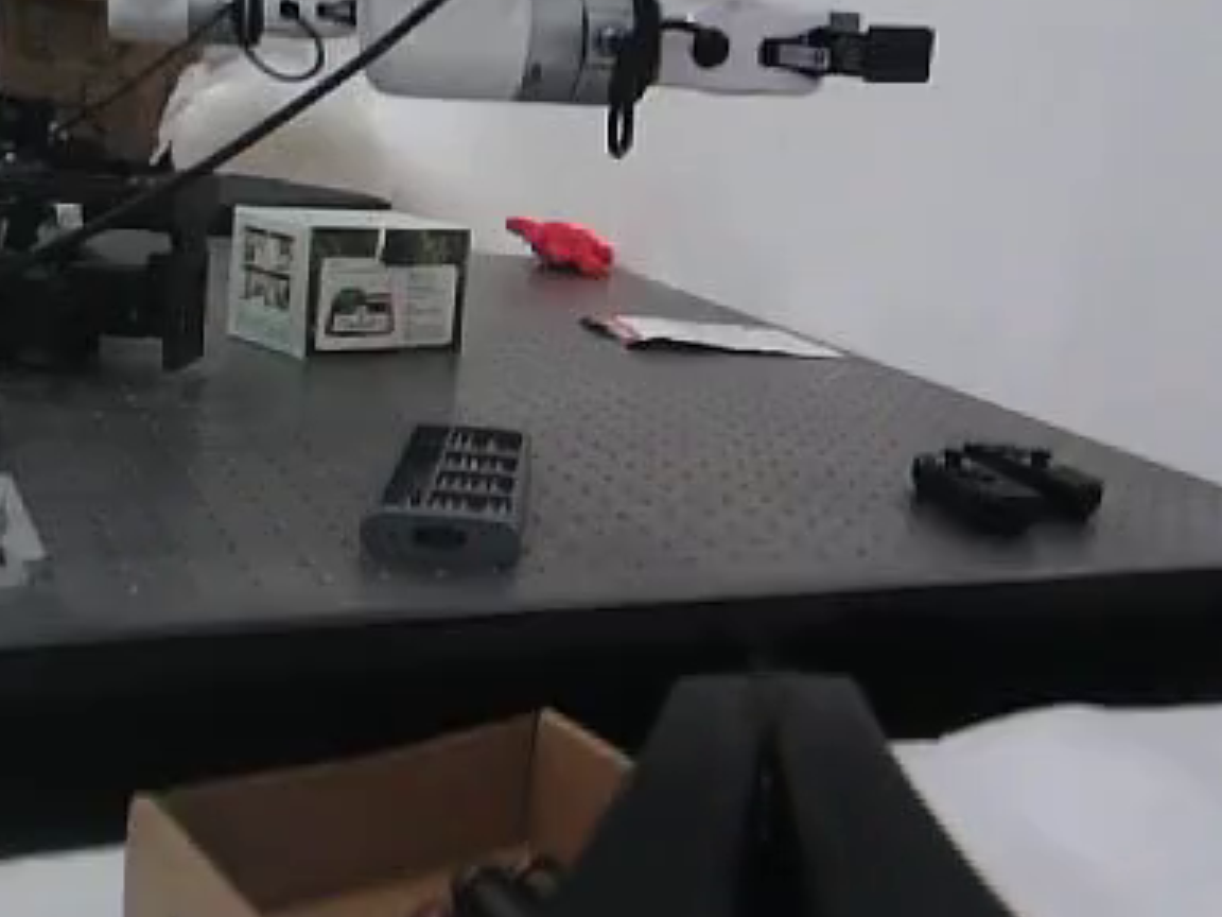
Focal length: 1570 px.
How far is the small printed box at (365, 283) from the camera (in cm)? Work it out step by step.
True size ≈ 16.1 cm
Opposite edges: (229, 279), (462, 287)
Apparent size = √((462 - 229)² + (287 - 279)²) = 233 px
Depth = focal length × true size / apparent size = 1570 × 16.1 / 233 = 108.5 cm
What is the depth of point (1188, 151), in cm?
105.0
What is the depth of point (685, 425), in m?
1.010
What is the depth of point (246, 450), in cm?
81.2
